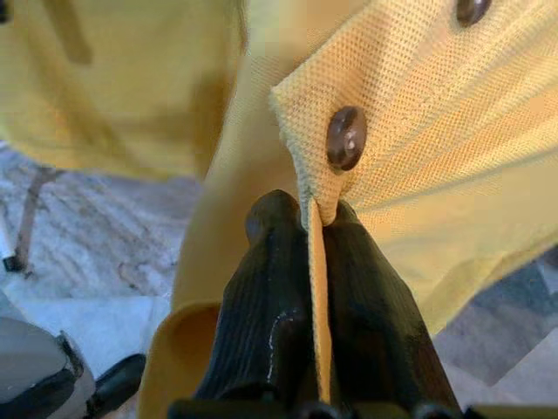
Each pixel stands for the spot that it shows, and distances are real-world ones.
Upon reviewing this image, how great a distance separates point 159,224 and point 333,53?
907mm

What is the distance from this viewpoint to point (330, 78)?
2.55 inches

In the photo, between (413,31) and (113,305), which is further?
(113,305)

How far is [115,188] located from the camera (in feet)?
3.113

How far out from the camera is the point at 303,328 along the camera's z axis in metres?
0.059

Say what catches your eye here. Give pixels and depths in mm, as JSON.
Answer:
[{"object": "brown button", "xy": [346, 139], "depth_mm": 64}]

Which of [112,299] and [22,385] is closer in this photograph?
[22,385]

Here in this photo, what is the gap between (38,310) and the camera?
0.762 metres

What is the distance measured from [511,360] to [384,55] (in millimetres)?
1056

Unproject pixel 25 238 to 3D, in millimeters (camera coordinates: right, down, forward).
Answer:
(-607, 84, 837)

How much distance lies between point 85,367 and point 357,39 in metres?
0.535

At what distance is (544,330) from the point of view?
0.933 m

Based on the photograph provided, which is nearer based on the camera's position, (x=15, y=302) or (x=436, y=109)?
(x=436, y=109)

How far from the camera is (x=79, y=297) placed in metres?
0.787

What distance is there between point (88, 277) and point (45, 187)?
29.2 centimetres

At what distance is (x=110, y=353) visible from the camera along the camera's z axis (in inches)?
28.98

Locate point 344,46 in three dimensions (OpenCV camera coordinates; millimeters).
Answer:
(12, -30, 66)

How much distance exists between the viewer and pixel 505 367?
0.854 metres
